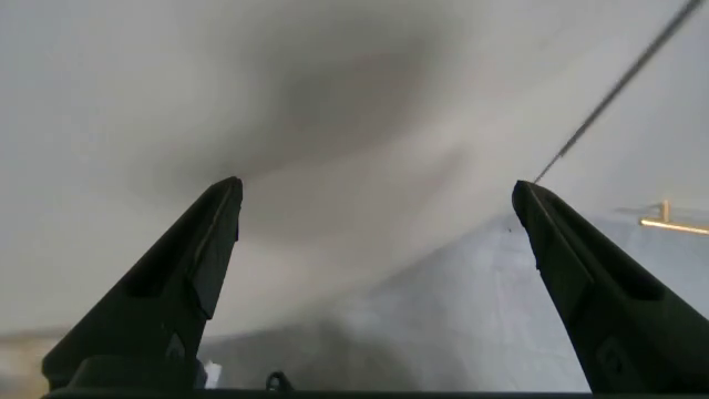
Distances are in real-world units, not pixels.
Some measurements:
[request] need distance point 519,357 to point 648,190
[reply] 33.9 cm
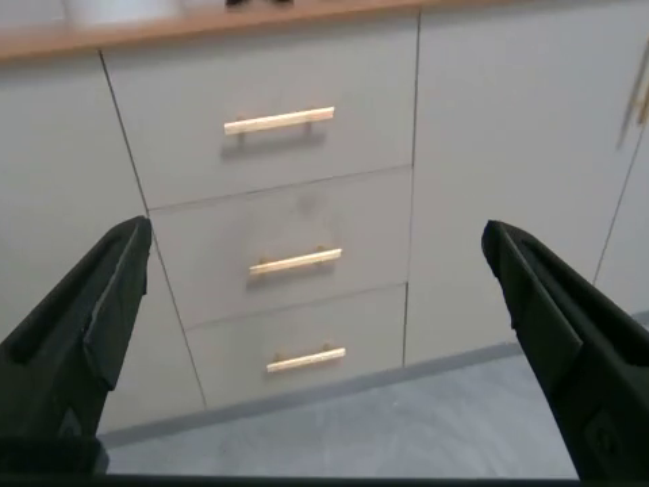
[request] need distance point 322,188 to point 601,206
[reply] 60.0 cm
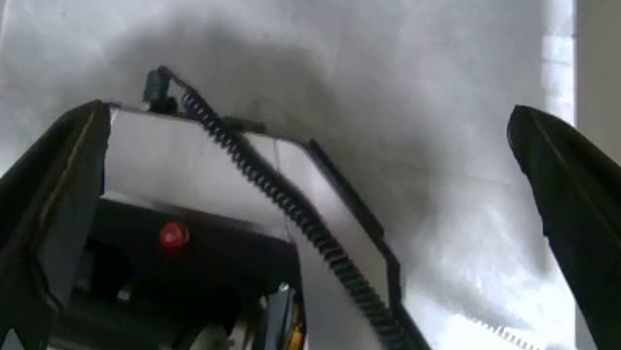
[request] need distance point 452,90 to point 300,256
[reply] 34.3 cm
